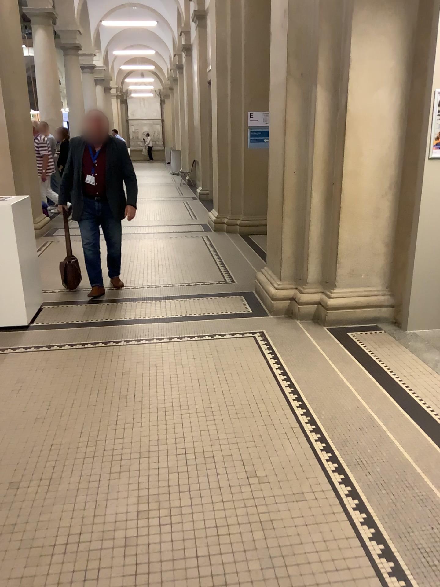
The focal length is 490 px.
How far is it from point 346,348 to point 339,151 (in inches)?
58.9

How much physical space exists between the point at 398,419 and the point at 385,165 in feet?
6.40

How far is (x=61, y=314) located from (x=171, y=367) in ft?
4.83

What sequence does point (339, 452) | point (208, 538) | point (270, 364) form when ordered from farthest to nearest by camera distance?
point (270, 364), point (339, 452), point (208, 538)

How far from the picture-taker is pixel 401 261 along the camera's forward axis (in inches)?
149

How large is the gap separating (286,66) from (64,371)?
2779 mm

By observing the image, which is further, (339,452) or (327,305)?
(327,305)

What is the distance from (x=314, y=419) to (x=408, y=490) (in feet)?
2.08

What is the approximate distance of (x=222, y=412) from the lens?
107 inches

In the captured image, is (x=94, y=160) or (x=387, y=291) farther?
(x=94, y=160)

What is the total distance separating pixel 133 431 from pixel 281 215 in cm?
238

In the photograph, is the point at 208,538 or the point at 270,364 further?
the point at 270,364

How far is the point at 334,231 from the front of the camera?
154 inches

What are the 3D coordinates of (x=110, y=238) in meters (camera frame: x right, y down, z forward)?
(-1.07, -0.52, 4.73)

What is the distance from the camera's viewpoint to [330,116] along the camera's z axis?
12.2ft

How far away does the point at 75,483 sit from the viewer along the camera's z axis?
2.16 metres

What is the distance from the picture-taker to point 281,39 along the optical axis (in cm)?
371

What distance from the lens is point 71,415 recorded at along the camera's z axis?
2691 mm

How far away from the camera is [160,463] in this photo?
2291 mm

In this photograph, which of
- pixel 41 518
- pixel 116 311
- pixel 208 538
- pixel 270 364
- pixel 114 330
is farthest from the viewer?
pixel 116 311

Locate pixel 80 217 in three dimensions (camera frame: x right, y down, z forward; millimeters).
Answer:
(-1359, -714, 4719)

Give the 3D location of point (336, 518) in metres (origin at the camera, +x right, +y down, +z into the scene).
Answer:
(0.46, 0.90, 1.94)

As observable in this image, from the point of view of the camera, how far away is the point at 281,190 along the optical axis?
13.7ft
